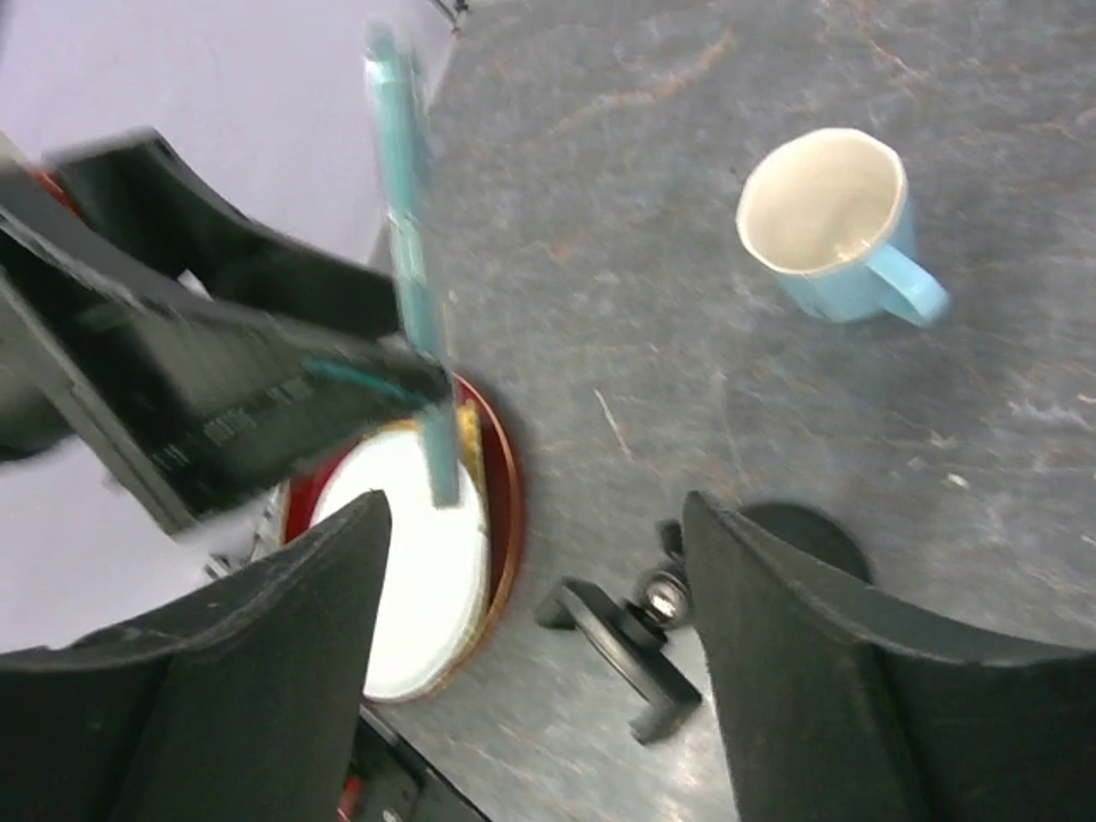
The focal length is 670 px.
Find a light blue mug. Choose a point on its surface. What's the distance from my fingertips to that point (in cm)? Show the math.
Where the fingertips would meet: at (536, 505), depth: about 14.9 cm
Light blue mug: at (824, 206), depth: about 39.0 cm
Ahead = object depth - fingertip depth = 39.0 - 14.9 = 24.1 cm
Right of the fingertips: about 16.6 cm
Down from the fingertips: about -14.1 cm
Straight-line distance = sqrt(ahead^2 + right^2 + down^2) = sqrt(24.1^2 + 16.6^2 + (-14.1)^2) = 32.5 cm
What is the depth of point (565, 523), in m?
0.522
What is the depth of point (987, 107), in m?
0.415
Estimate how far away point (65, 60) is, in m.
0.558
